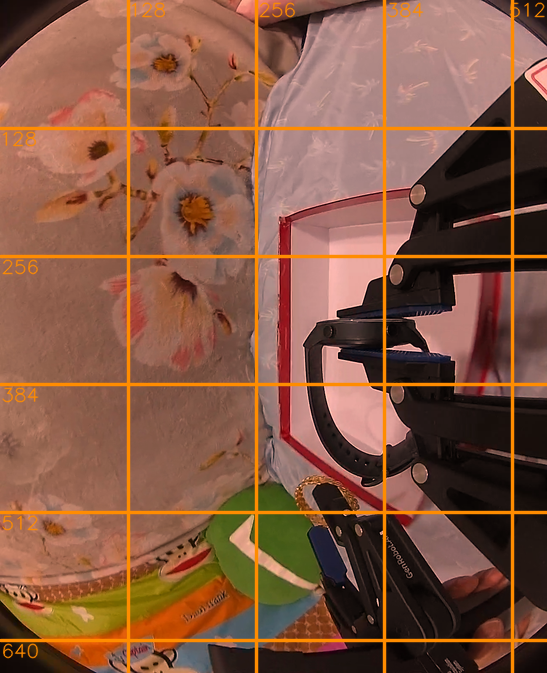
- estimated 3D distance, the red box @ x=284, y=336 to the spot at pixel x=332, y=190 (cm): 22.9
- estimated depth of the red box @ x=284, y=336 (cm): 35.5
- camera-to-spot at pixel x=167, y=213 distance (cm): 33.5
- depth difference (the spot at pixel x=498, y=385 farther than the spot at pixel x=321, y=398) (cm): 7.0
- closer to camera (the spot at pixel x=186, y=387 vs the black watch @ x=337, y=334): black watch @ x=337, y=334
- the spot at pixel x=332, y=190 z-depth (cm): 34.3
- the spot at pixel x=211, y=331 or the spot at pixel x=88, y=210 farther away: spot at pixel x=211, y=331
